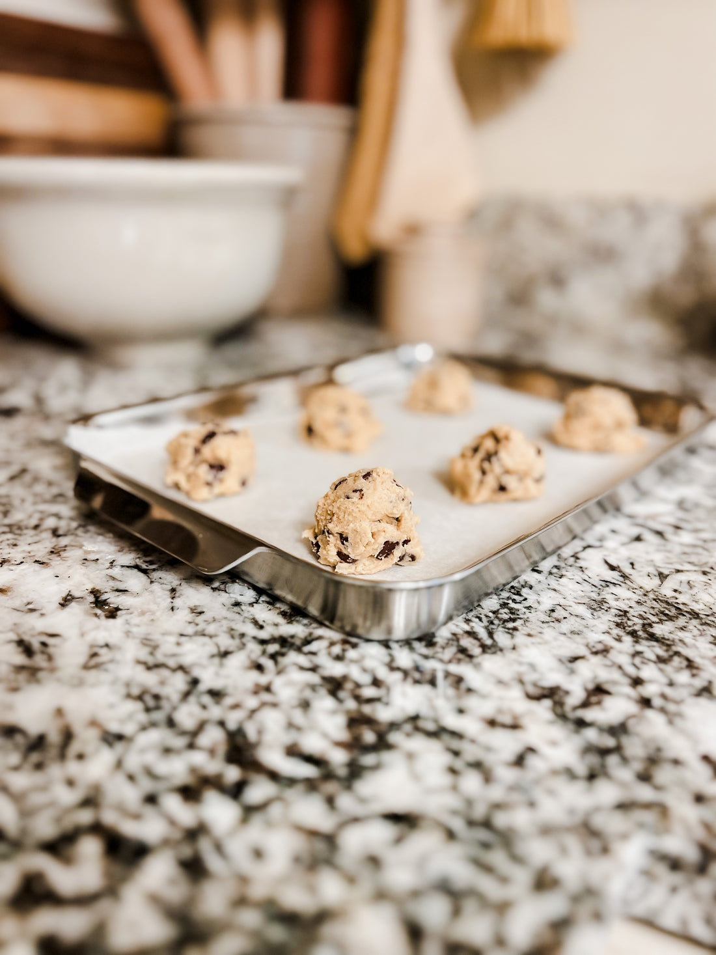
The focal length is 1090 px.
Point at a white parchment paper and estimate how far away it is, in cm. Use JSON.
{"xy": [392, 450], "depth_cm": 60.7}
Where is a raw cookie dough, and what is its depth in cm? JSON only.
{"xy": [366, 525], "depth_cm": 45.1}
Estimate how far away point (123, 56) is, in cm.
88.0
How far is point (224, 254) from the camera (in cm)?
71.7
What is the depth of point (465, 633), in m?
0.444
